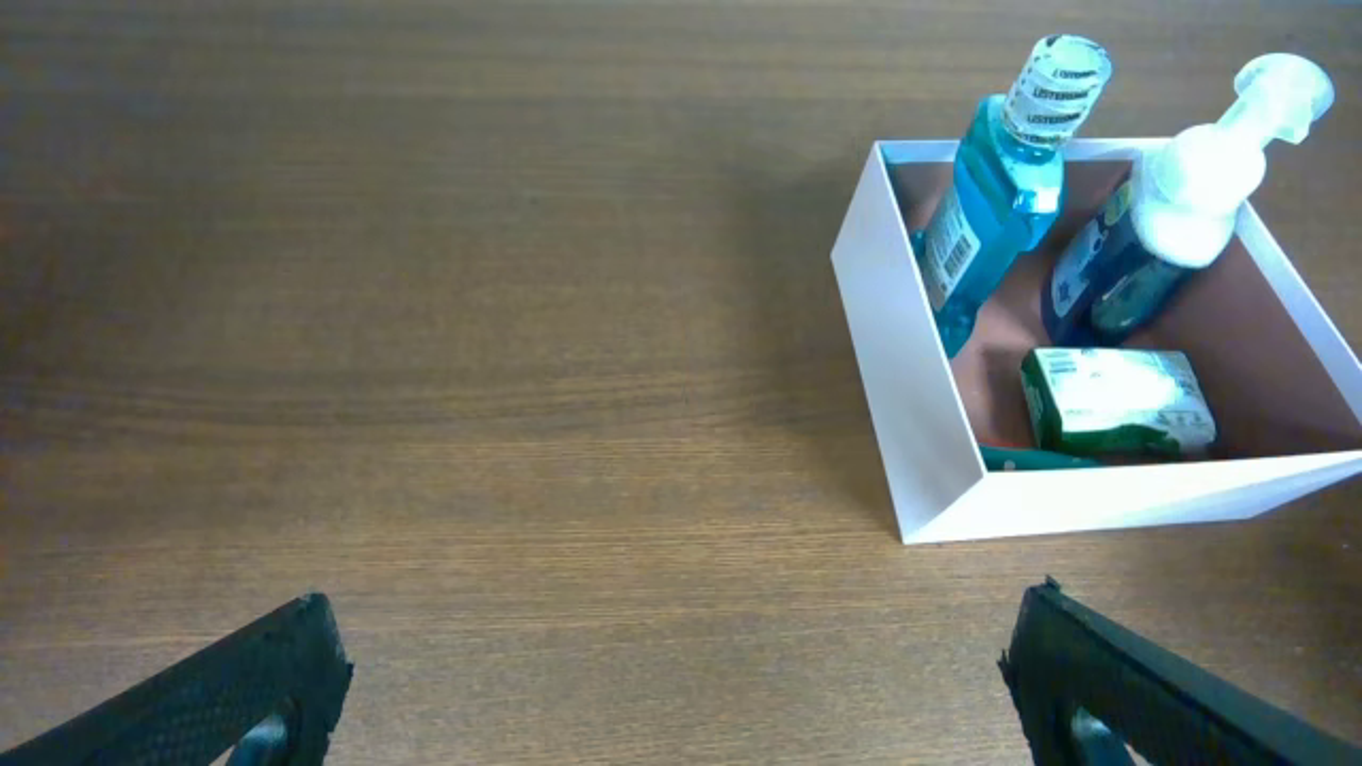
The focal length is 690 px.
<question>Quick check: width of the green packet near column 1114, row 396 in cm? No need to be exact.</question>
<answer>6</answer>
<question>depth of the green packet near column 1114, row 396
Use cm. No need to be exact.</question>
<answer>37</answer>
<question>Can you estimate how long the green packet near column 1114, row 396 is in cm? No need to be exact.</question>
<answer>9</answer>
